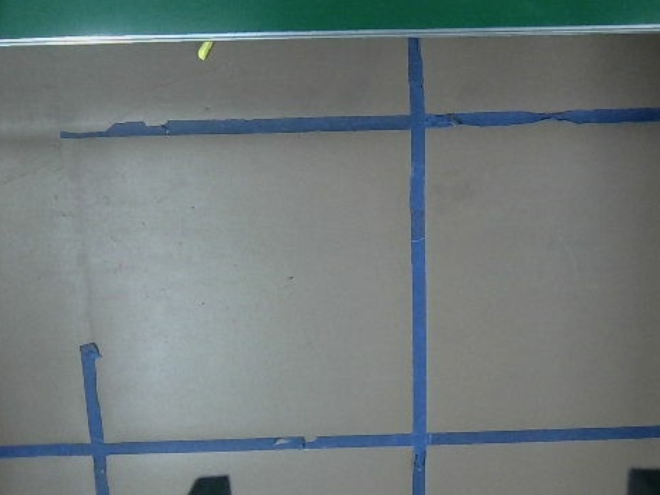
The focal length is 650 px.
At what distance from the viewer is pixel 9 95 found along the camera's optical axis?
1.544ft

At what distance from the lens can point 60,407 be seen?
1.671 feet

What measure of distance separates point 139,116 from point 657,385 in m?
0.435

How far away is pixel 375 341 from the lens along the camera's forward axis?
0.487 m

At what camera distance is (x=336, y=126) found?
18.17 inches

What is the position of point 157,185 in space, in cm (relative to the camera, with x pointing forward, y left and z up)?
(47.6, 12.3, 4.5)

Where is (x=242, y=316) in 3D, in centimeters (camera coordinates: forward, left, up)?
(48.9, 6.5, -5.2)

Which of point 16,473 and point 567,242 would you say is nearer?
point 567,242

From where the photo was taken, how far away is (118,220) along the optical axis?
0.482 m

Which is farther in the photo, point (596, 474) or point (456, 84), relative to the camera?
point (596, 474)

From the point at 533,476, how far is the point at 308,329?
0.699 ft

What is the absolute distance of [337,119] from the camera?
461mm

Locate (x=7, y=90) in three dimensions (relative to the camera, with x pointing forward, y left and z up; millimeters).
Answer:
(470, 224, 110)

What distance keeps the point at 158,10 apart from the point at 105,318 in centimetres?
23.1

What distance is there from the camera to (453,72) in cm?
45.1

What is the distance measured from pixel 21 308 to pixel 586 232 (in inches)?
16.60

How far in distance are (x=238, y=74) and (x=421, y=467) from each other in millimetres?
326

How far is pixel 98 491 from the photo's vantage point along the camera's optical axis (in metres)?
0.520

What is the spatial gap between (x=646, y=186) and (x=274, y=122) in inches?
10.75

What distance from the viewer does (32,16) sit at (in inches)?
15.23
